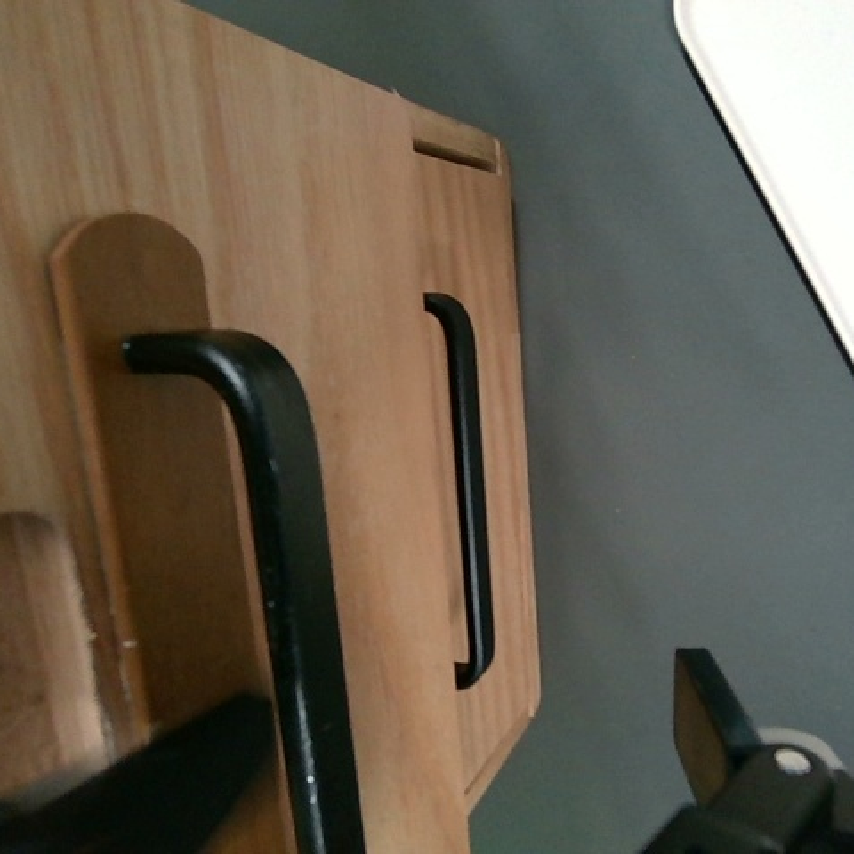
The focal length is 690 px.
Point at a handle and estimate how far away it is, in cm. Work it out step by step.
Pixel: (442, 306)
Edge pixels: (447, 296), (480, 679)
Size in the image = √((480 − 447)² + (679 − 296)²) = 384 px
True size ≈ 16.1 cm
Distance from the camera = focal length × true size ÷ size in the image = 690 × 16.1 ÷ 384 = 28.9 cm
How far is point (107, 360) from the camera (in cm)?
12.5
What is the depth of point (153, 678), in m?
0.127
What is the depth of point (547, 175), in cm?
36.8
